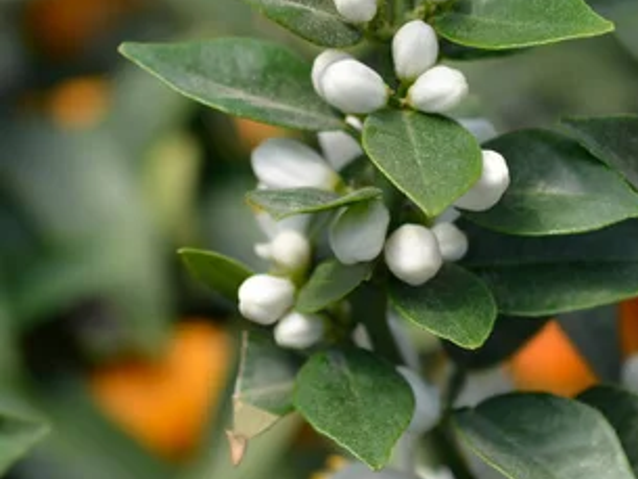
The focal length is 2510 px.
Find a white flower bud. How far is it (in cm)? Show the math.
Pixel: (291, 166)
Edges: (252, 155), (337, 178)
Size in the image = sqrt((337 - 252)^2 + (178 - 155)^2) = 88 px
True size ≈ 1.5 cm
Distance from the camera = focal length * true size / size in the image = 2510 * 1.5 / 88 = 42.8 cm
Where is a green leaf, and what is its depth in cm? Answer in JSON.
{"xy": [580, 266], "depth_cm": 42.5}
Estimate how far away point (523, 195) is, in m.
0.410
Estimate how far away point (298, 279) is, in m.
0.417
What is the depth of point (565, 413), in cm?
41.3
